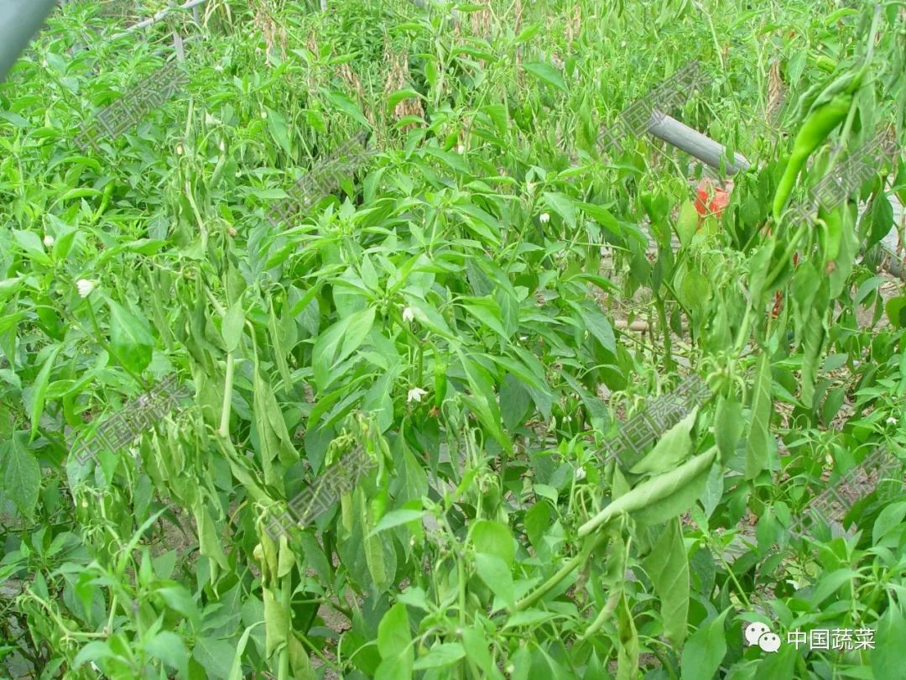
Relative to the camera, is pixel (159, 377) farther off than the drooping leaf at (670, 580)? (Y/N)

Y

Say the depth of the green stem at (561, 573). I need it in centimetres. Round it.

132 cm

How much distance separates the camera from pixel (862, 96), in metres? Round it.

1.16 m

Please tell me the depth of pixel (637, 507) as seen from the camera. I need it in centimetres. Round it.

124 cm

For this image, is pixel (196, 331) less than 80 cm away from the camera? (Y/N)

N

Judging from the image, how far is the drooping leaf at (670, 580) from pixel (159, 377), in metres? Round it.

0.70 m

